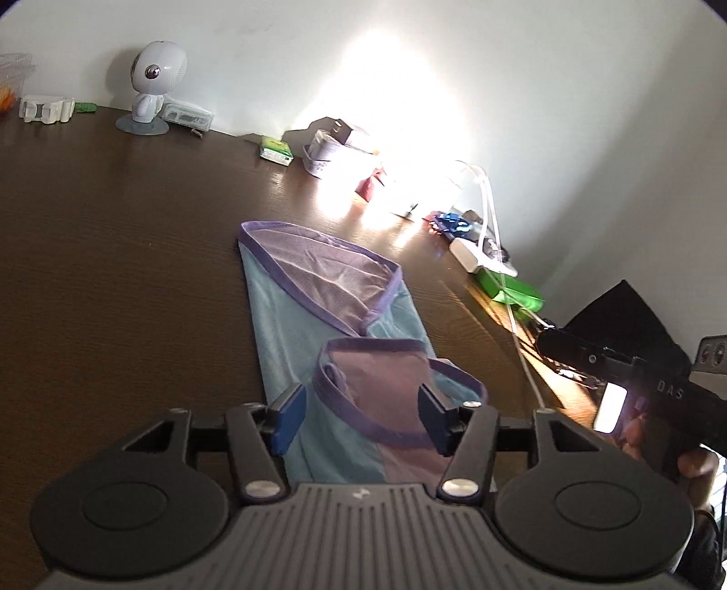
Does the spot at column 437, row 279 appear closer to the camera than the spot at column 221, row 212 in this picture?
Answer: No.
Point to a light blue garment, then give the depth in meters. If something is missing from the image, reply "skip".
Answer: column 290, row 326, 0.247 metres
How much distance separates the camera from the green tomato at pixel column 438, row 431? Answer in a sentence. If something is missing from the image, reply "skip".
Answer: skip
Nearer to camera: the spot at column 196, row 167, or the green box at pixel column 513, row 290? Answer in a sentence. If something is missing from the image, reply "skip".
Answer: Weighing the spot at column 196, row 167 against the green box at pixel column 513, row 290 for camera distance, the nearer is the spot at column 196, row 167.
